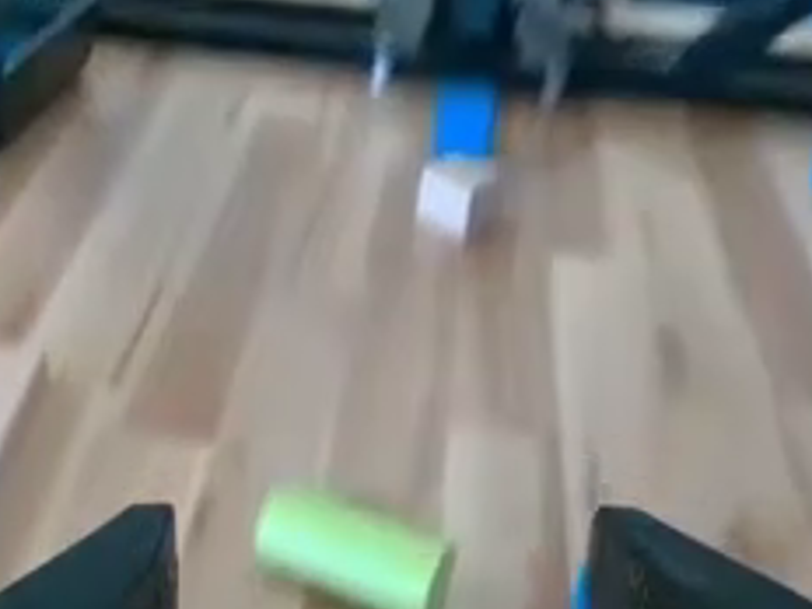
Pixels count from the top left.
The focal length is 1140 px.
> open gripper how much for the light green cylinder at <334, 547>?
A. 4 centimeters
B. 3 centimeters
B.
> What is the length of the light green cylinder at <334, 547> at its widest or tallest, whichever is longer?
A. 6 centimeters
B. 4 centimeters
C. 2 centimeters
A.
